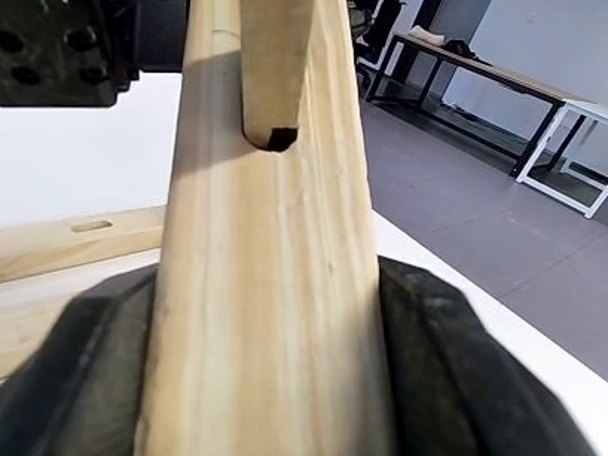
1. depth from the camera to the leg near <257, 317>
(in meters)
0.080 m
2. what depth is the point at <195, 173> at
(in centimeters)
9.2 cm
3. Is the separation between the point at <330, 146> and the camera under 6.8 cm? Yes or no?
No
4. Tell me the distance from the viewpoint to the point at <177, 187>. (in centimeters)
9.0 cm
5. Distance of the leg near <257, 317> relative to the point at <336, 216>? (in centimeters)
2.6 cm
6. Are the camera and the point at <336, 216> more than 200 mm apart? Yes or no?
No
